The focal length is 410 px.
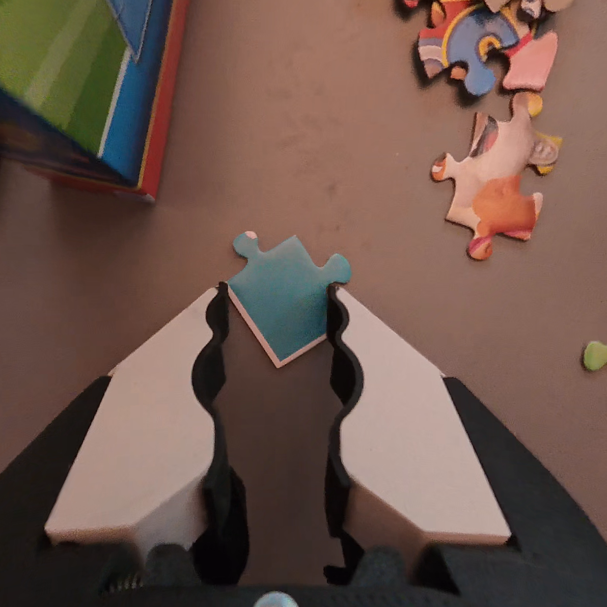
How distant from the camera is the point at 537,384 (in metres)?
0.17

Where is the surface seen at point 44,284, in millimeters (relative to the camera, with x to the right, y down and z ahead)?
(-96, -6, 148)

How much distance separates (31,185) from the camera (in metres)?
0.15

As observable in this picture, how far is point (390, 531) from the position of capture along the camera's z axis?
0.06 metres

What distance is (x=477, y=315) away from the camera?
0.16 m

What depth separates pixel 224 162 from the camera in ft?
0.50

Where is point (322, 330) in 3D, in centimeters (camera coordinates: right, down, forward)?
(0.7, 1.2, 15.7)

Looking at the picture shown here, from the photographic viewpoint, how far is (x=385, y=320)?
160 mm

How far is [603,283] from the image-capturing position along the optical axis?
0.543 ft

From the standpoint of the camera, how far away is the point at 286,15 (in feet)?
0.49

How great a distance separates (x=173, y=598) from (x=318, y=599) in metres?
0.02

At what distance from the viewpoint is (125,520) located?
0.195 feet

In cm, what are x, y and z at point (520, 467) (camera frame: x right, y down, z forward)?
(3.8, 3.0, 7.3)
